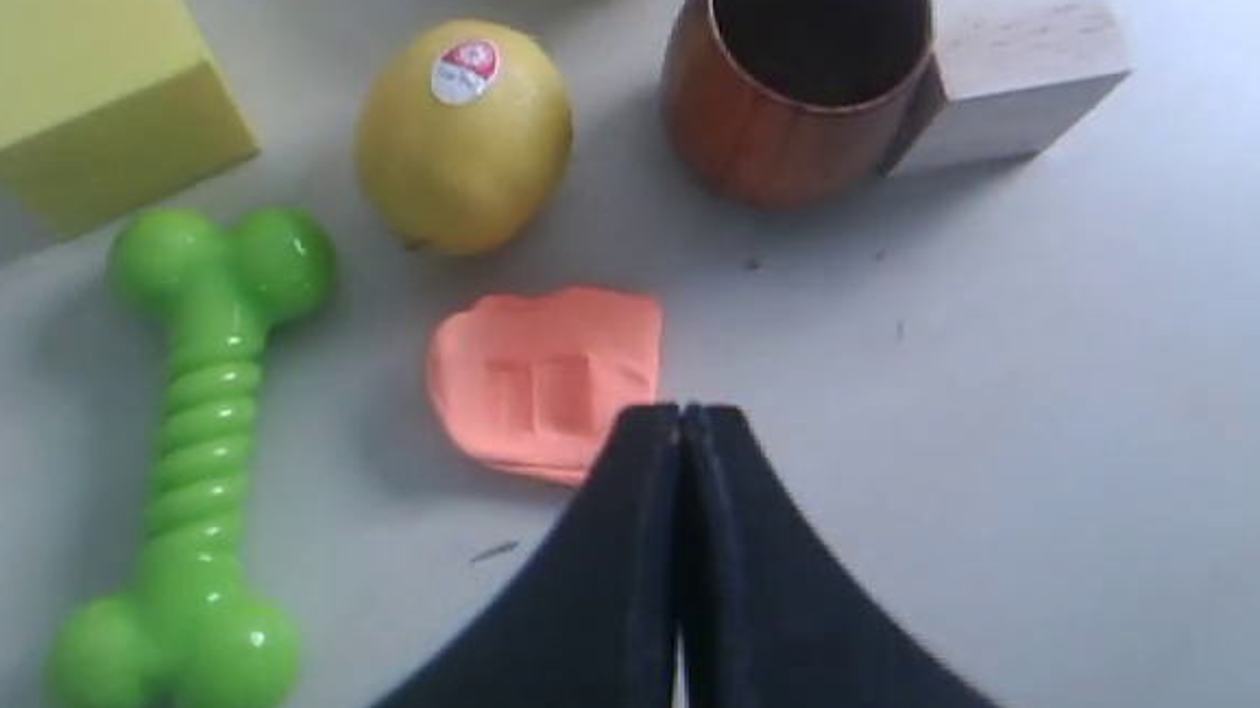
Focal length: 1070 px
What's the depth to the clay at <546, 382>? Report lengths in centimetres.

31.5 cm.

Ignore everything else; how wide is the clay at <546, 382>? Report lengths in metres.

0.066 m.

